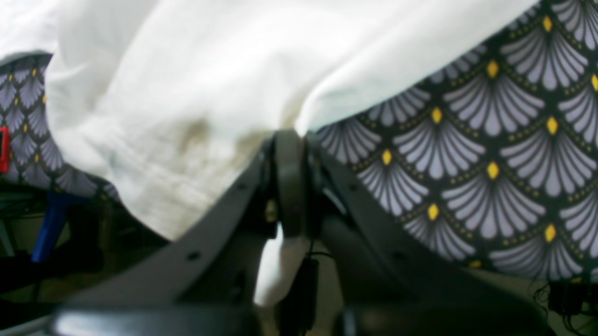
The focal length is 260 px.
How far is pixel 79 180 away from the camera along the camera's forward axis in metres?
0.15

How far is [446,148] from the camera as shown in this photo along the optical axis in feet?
0.34

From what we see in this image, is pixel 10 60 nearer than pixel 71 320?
No

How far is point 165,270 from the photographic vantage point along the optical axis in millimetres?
55

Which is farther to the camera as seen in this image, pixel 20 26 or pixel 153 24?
pixel 20 26

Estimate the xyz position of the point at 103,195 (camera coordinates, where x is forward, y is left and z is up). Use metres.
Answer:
(0.150, 0.116, -0.016)

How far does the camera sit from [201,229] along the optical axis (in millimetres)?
68

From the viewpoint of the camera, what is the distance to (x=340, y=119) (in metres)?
0.11

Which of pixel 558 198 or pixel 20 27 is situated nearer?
pixel 558 198

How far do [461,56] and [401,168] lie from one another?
0.05 metres

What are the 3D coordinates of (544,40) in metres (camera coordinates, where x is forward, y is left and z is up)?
(0.095, -0.092, 0.048)

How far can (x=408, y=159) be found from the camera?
10.6 centimetres

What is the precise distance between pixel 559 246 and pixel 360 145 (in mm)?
80

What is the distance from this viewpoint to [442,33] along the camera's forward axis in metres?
0.10

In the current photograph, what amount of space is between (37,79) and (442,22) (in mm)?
240

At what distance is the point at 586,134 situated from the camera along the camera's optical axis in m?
0.09

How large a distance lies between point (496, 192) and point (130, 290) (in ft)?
0.39
